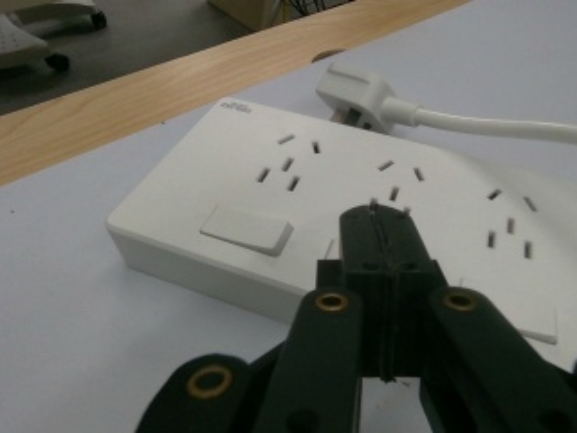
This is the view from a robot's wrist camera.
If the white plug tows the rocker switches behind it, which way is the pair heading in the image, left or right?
right
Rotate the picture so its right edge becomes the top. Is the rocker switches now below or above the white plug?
below
